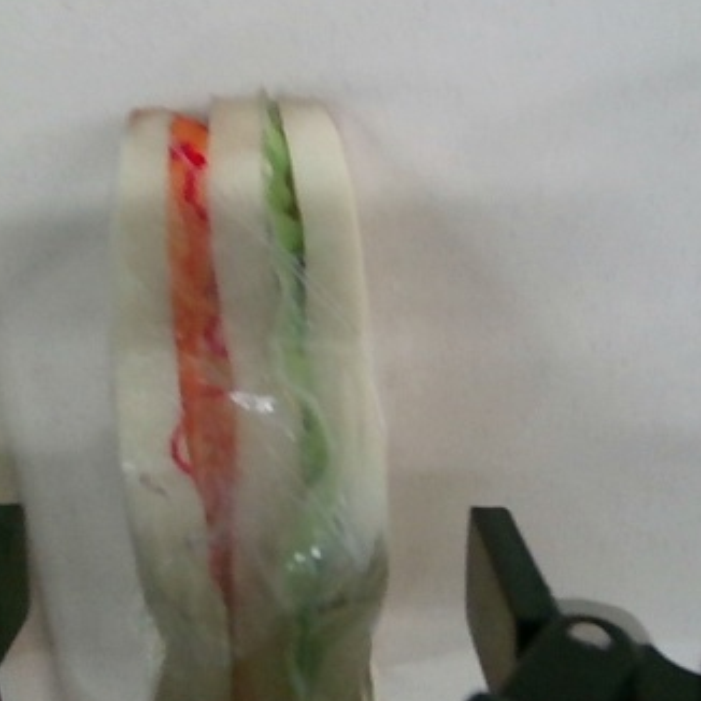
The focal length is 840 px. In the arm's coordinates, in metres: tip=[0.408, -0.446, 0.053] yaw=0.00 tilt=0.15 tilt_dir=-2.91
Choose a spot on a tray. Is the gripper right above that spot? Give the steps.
Tray: at (26, 291)
Going straight down, the gripper lands at: (253, 525)
Error right in the image ≈ -0.068 m
Error up in the image ≈ 0.034 m
Image right, in the arm's axes = (cos(yaw), sin(yaw)) = (cos(0.00), sin(0.00)) = (1.000, 0.000)
Image up, in the arm's axes = (-sin(yaw), cos(yaw)) = (0.000, 1.000)
Move = error right * image right + error up * image up = -0.068 * (1.000, 0.000) + 0.034 * (0.000, 1.000) = (-0.068, 0.034) m
Target = tip + move = (0.408, -0.446) + (-0.068, 0.034) = (0.340, -0.412) m
Distance to move = sqrt((-0.068)^2 + 0.034^2) = 0.076 m
Lined up (within 0.02 m)? 0.076 >= 0.02, so no
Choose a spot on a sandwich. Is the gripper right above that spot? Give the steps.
Sandwich: at (248, 465)
Going straight down, the gripper lands at: (253, 525)
Error right in the image ≈ -0.001 m
Error up in the image ≈ 0.013 m
Image right, in the arm's axes = (cos(yaw), sin(yaw)) = (cos(0.00), sin(0.00)) = (1.000, 0.000)
Image up, in the arm's axes = (-sin(yaw), cos(yaw)) = (0.000, 1.000)
Move = error right * image right + error up * image up = -0.001 * (1.000, 0.000) + 0.013 * (0.000, 1.000) = (-0.001, 0.013) m
Target = tip + move = (0.408, -0.446) + (-0.001, 0.013) = (0.407, -0.433) m
Distance to move = sqrt((-0.001)^2 + 0.013^2) = 0.013 m
Lined up (within 0.02 m)? 0.013 < 0.02, so yes
